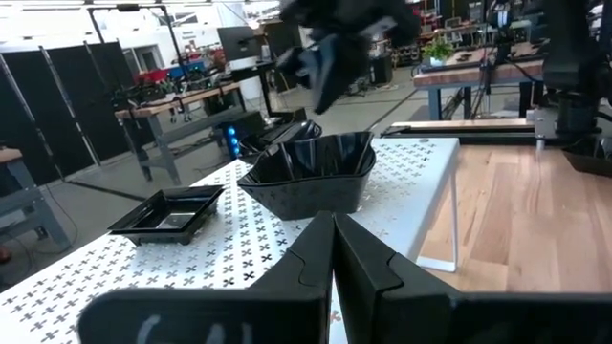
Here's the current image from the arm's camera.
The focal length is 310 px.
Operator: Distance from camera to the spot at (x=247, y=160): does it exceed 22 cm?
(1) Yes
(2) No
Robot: (1)
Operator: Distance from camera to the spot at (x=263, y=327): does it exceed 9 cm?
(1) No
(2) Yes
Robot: (1)
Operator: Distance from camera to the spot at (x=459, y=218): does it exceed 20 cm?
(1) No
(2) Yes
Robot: (2)
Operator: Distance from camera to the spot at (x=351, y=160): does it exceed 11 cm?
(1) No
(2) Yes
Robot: (2)
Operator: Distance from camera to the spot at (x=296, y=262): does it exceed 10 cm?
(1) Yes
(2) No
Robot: (2)
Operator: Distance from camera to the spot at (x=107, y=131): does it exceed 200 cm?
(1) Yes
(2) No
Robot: (1)
